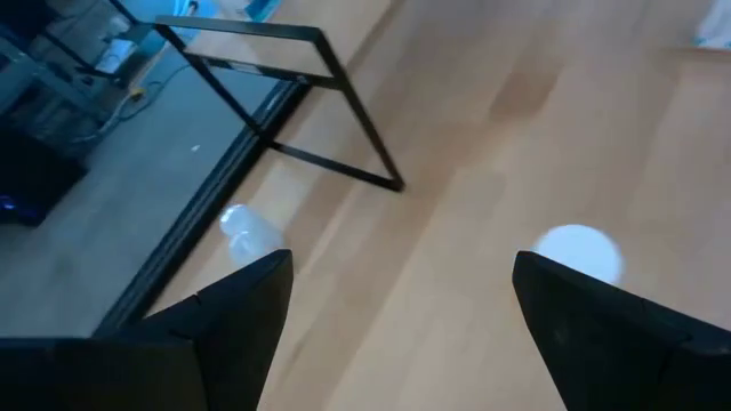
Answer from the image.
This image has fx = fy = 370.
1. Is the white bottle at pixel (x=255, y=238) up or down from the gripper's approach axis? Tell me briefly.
It's down.
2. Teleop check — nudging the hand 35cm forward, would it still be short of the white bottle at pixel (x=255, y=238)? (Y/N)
N
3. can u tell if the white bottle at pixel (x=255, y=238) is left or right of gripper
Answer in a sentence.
Aligning the TCP with the white bottle at pixel (x=255, y=238) requires a shift to the left.
